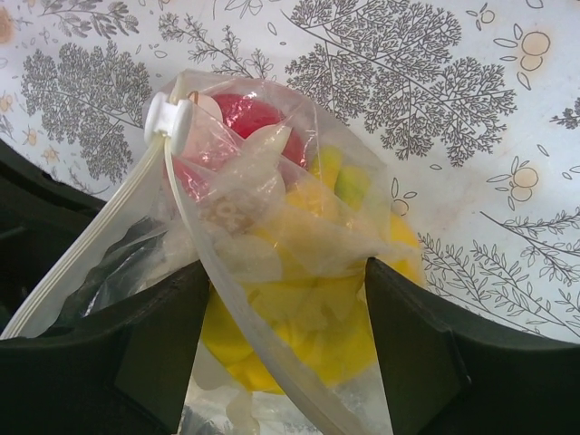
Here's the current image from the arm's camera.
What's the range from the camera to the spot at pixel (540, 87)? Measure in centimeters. 16.0 centimeters
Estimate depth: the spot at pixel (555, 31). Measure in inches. 6.1 inches
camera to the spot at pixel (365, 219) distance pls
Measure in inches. 6.1 inches
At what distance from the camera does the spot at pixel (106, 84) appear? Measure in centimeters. 27.1 centimeters
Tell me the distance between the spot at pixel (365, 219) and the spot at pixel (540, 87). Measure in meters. 0.101 meters
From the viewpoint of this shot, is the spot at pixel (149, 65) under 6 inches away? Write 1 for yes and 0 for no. 0
